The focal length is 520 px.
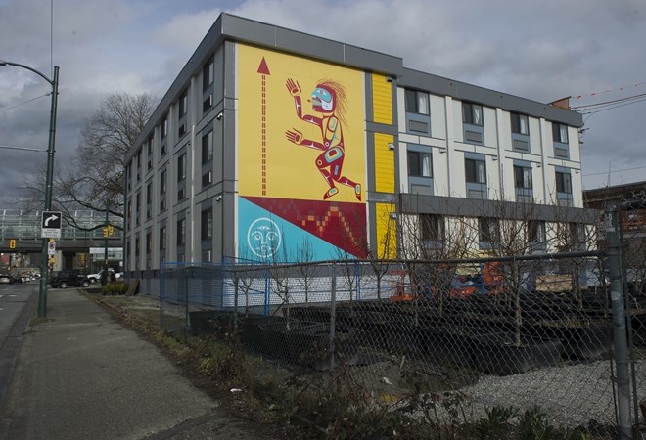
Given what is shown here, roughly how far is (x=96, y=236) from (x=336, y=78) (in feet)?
208

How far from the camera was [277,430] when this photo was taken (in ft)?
16.4

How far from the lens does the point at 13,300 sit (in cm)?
2876

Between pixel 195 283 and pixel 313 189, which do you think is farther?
pixel 313 189

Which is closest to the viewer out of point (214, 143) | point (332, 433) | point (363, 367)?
point (332, 433)

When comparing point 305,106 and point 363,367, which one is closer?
point 363,367

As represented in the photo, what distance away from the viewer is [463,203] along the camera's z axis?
2582cm

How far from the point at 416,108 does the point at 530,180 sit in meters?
9.21

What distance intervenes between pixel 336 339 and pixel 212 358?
9.90ft

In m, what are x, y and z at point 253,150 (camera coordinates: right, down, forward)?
(-2.72, -2.76, 20.63)

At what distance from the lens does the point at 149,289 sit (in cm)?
3042

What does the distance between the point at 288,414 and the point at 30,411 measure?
3191 millimetres

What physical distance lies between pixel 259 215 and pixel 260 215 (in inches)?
1.6

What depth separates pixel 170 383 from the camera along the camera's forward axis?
7016mm

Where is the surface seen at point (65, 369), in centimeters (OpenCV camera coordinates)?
(-411, 238, 831)

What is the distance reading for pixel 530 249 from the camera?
1034 centimetres

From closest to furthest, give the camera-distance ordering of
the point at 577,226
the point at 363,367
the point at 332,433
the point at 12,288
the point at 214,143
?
the point at 332,433, the point at 363,367, the point at 577,226, the point at 214,143, the point at 12,288

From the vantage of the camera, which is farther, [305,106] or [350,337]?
[305,106]

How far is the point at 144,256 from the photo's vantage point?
34.2m

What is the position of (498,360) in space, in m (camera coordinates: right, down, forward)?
(2.30, 1.84, 6.89)

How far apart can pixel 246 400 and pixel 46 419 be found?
2129mm

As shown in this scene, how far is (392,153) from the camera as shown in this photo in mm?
24250

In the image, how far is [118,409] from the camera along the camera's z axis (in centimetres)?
591
